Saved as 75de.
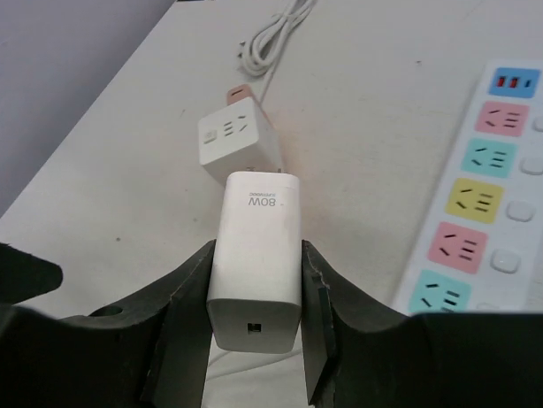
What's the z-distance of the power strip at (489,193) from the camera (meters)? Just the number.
0.264
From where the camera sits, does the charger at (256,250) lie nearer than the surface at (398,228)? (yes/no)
Yes
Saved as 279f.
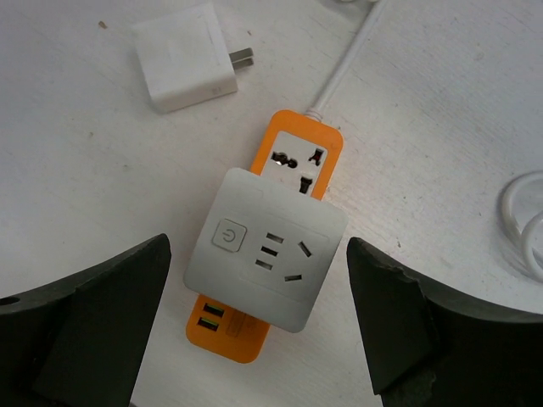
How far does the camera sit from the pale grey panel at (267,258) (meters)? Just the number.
0.146
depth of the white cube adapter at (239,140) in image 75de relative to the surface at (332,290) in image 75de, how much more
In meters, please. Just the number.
0.207
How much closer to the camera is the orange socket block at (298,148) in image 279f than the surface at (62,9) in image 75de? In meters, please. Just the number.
0.366
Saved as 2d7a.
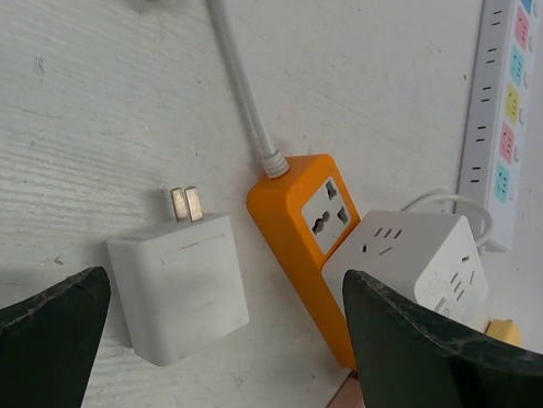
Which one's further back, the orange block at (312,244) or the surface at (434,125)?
surface at (434,125)
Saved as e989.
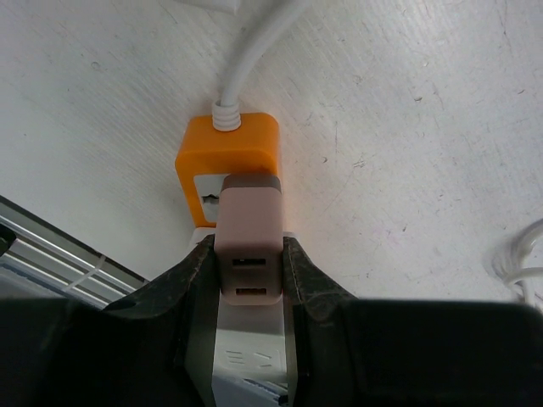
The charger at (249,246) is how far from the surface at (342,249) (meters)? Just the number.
0.139
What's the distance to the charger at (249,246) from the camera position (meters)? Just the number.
0.120
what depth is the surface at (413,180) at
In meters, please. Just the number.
0.194
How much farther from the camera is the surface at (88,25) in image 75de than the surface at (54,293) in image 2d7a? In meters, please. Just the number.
0.502
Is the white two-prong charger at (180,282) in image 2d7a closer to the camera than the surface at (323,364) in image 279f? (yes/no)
Yes
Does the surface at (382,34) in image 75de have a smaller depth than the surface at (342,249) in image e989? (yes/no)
No
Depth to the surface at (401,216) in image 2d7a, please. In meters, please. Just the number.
0.248
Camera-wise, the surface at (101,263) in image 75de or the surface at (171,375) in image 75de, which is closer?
surface at (171,375) in image 75de
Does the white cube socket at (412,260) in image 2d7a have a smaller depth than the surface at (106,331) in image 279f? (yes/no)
No
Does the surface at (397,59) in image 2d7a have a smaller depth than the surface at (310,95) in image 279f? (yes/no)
No
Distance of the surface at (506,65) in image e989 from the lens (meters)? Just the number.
0.146
